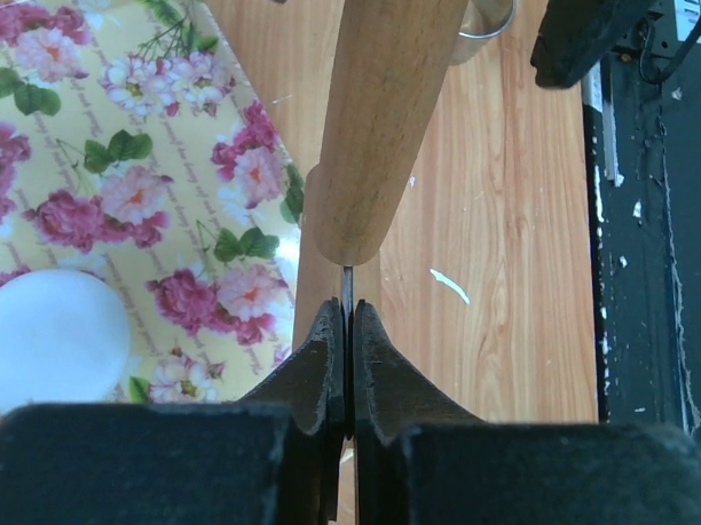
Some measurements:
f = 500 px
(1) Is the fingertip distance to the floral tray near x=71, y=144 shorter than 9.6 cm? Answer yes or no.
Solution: no
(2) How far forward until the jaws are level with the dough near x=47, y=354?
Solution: approx. 2.9 cm
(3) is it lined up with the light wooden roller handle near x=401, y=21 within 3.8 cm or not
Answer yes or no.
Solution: no
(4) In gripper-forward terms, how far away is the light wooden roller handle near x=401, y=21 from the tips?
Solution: approx. 0.6 cm
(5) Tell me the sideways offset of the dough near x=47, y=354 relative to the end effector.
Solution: 14.4 cm to the left
